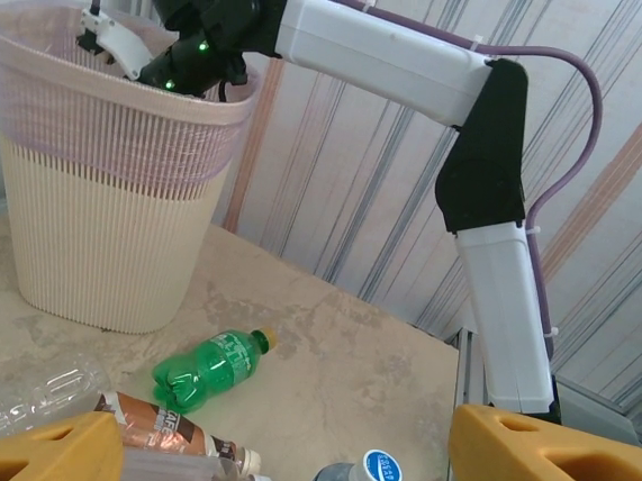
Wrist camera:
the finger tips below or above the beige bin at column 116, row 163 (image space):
Below
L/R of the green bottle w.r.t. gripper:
Left
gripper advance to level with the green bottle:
309 mm
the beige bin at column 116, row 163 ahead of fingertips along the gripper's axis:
328 mm
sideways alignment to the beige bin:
Left: 150 mm
